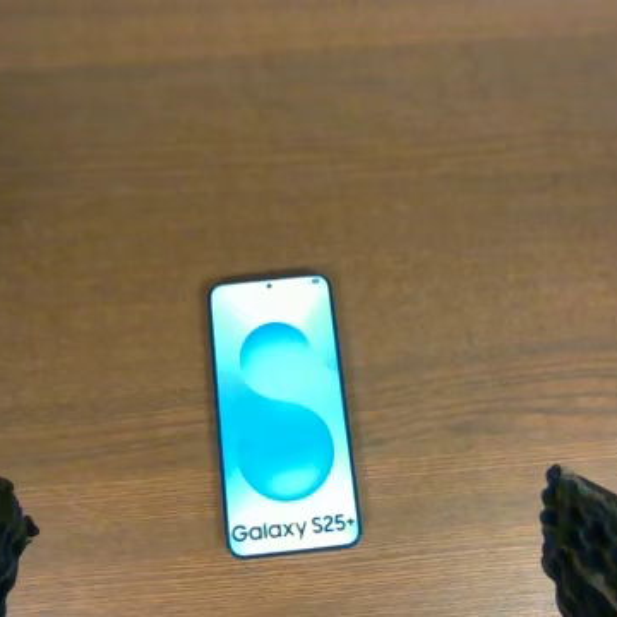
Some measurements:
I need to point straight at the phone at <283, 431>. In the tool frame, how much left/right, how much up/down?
left by 0.2 cm, down by 13.4 cm
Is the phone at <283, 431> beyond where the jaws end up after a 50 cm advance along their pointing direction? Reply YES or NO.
NO
